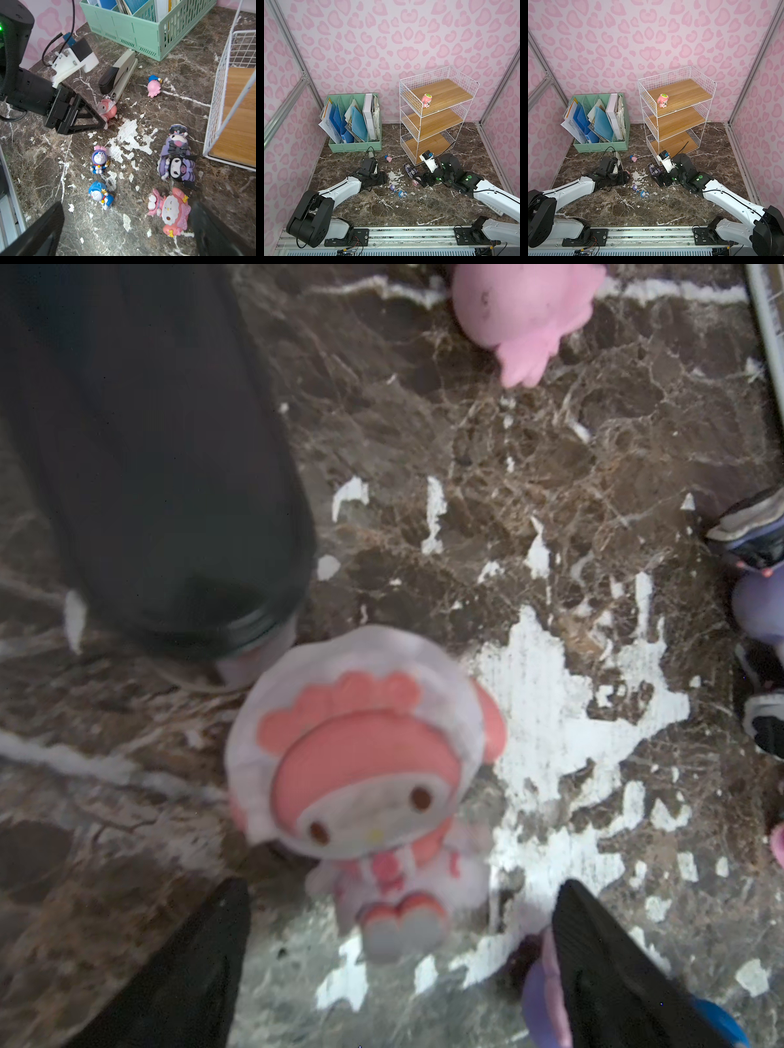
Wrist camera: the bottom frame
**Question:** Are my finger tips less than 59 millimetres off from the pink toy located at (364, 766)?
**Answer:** yes

